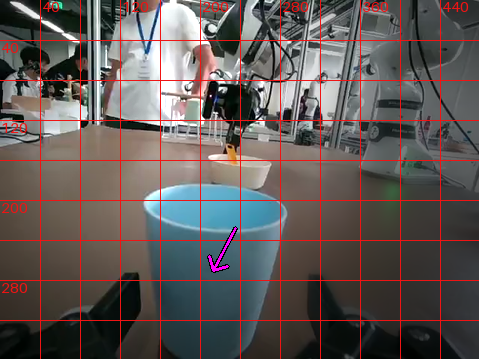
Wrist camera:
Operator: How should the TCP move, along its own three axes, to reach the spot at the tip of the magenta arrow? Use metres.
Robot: left 0.004 m; up 0.015 m; back 0.023 m
